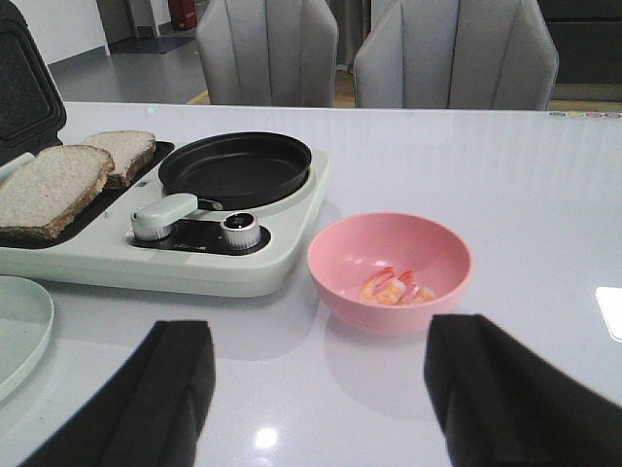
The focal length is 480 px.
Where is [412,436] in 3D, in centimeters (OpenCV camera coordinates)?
(6.9, 14.1, 31.7)

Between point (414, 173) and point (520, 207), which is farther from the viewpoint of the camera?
point (414, 173)

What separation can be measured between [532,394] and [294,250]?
1.095ft

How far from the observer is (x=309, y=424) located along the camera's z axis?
329 mm

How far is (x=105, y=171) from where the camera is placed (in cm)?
50.5

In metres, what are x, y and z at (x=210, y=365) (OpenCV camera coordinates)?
(-0.022, 0.032, 0.108)

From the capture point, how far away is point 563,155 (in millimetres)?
675

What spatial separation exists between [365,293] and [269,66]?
151.9 cm

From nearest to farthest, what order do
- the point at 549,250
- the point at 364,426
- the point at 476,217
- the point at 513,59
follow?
the point at 364,426
the point at 549,250
the point at 476,217
the point at 513,59

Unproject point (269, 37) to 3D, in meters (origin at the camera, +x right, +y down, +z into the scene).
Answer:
(-0.140, -0.667, 1.740)

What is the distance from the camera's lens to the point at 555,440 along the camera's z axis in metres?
0.07

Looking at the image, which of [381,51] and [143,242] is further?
[381,51]

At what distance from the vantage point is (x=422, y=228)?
0.43 m

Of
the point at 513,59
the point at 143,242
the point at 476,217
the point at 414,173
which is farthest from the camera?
the point at 513,59

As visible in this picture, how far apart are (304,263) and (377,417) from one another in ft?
0.60

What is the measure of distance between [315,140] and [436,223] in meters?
0.38

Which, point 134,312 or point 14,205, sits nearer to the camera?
point 134,312

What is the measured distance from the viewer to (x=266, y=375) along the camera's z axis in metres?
0.37

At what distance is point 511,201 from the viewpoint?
57.4 cm

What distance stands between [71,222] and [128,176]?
0.291 feet

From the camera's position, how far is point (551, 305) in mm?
417

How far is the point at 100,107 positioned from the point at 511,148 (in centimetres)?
78.2

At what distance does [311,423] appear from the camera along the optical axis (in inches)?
12.99
